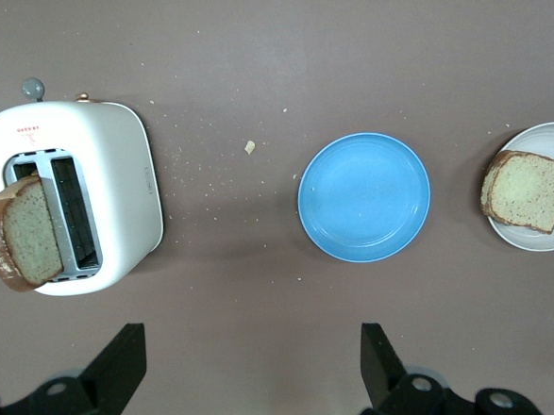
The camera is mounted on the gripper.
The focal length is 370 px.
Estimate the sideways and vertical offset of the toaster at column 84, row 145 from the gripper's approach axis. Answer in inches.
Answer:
Left 7.8 inches, then up 3.6 inches.
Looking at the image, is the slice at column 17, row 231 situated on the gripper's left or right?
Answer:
Left.
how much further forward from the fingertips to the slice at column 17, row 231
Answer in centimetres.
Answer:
Approximately 19.0 centimetres.
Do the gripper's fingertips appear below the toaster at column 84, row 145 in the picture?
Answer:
Yes.
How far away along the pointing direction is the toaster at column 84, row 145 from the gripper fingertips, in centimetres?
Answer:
Approximately 23.6 centimetres.
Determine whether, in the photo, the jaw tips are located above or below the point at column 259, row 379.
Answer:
Above.
